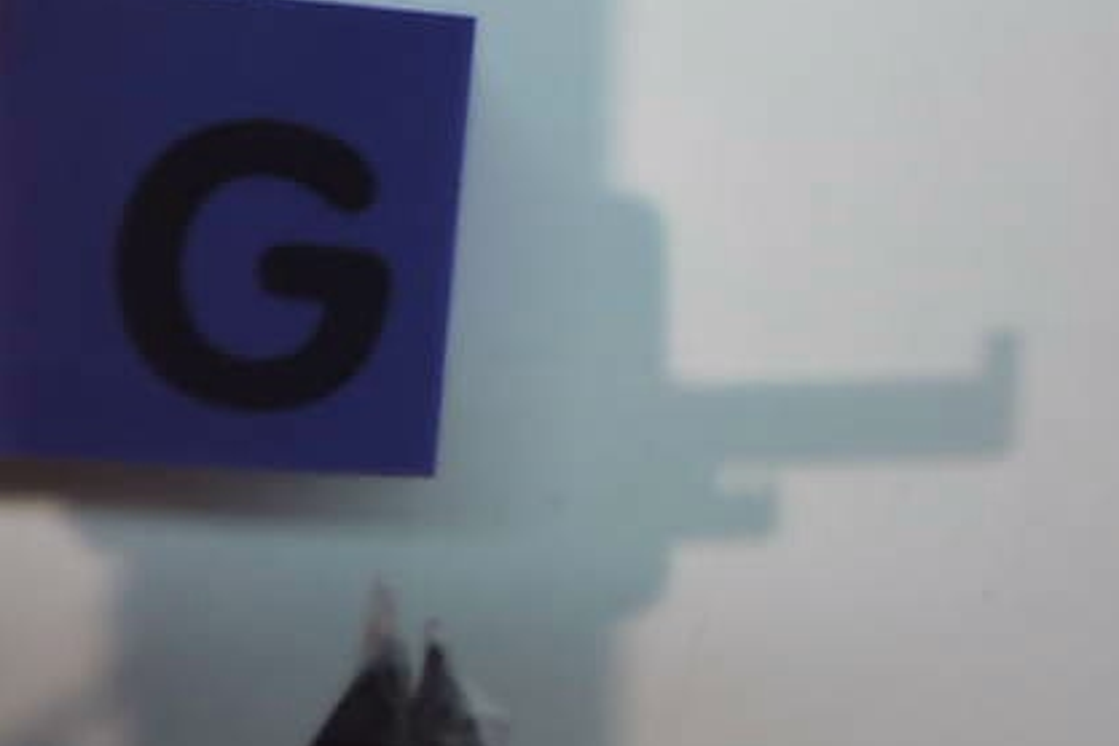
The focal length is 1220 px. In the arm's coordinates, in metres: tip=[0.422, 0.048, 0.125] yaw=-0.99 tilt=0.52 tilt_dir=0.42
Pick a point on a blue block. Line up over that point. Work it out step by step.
Blue block: pixel (221, 175)
Spot straight below the gripper: (417, 498)
Offset right in the picture ≈ -0.023 m
Offset up in the picture ≈ 0.038 m
Picture right, in the arm's axes = (cos(yaw), sin(yaw)) = (cos(-0.99), sin(-0.99)) = (0.549, -0.836)
Picture up, in the arm's axes = (-sin(yaw), cos(yaw)) = (0.836, 0.549)
Move = offset right × picture right + offset up × picture up = -0.023 × (0.549, -0.836) + 0.038 × (0.836, 0.549) = (0.019, 0.040) m
New position = tip + move = (0.422, 0.048) + (0.019, 0.040) = (0.441, 0.088) m
Length of the move = √(0.019² + 0.040²) = 0.044 m
Lined up before the move (within 0.02 m)? 0.044 ≥ 0.02, so no
